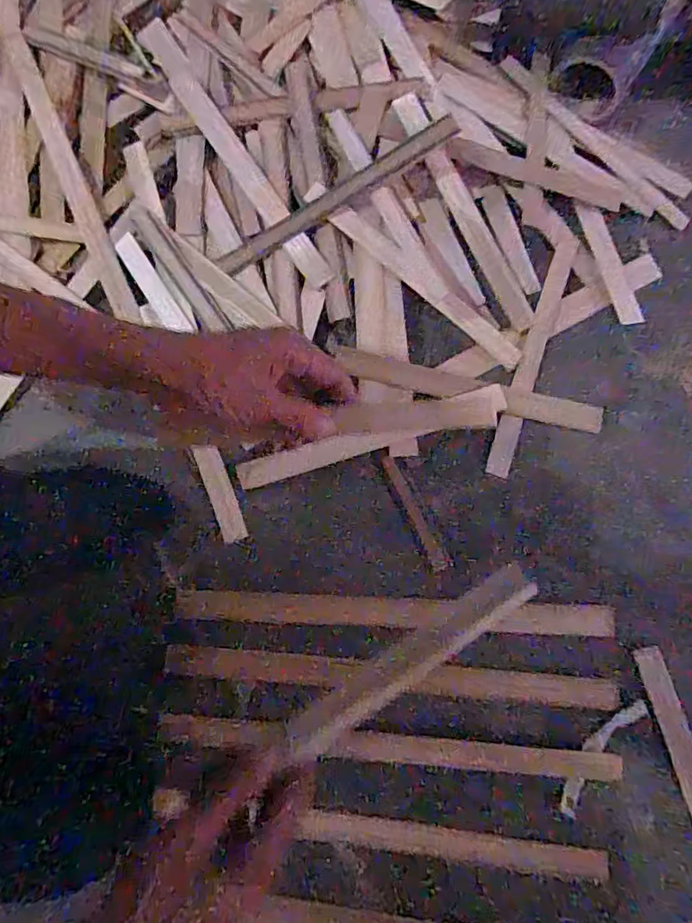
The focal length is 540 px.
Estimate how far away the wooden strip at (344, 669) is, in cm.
41.0
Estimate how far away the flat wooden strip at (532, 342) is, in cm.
47.9
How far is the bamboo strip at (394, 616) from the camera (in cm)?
42.3
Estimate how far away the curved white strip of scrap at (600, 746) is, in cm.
39.5
